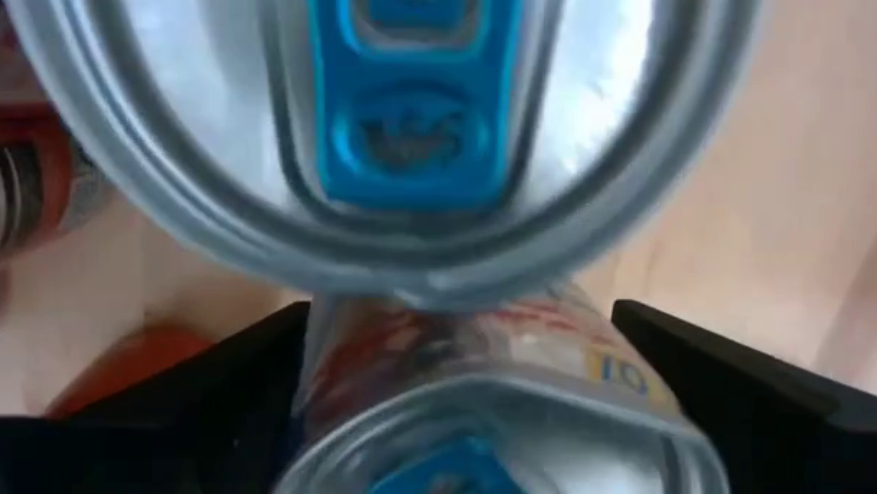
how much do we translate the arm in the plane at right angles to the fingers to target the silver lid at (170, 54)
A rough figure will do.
3 centimetres left, then 6 centimetres up

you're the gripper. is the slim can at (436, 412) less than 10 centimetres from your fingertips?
yes

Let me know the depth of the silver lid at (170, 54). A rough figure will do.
3 centimetres

